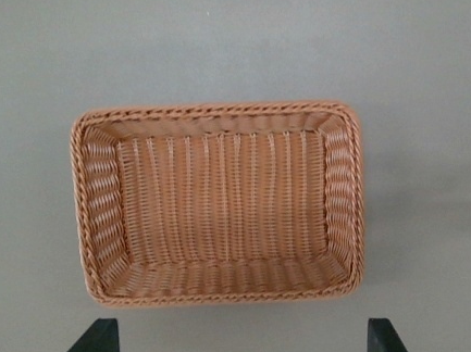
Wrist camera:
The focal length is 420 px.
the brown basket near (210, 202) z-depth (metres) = 0.564
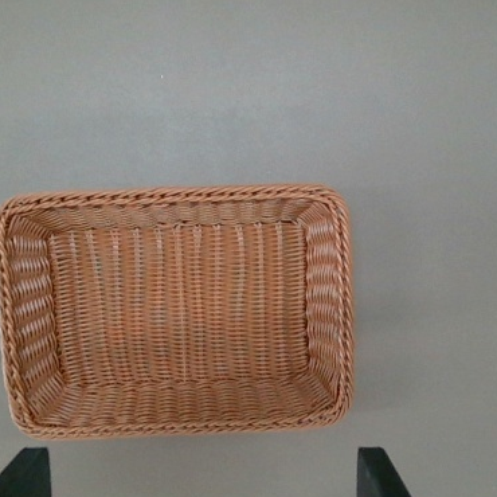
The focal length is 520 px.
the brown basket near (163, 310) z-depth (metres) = 0.564
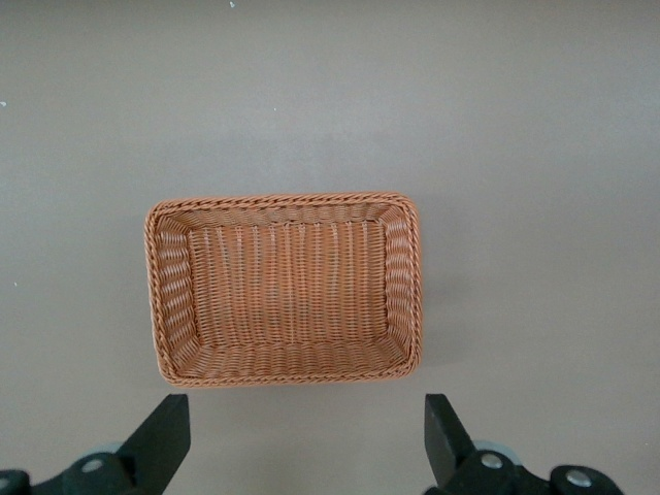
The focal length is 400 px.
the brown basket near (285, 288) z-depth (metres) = 0.565
